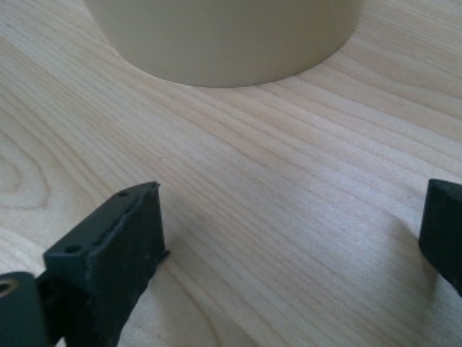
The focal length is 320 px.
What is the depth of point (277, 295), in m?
0.094
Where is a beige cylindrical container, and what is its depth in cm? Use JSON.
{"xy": [205, 42], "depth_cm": 11.3}
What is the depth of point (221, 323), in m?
0.090
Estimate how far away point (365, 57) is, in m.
0.142
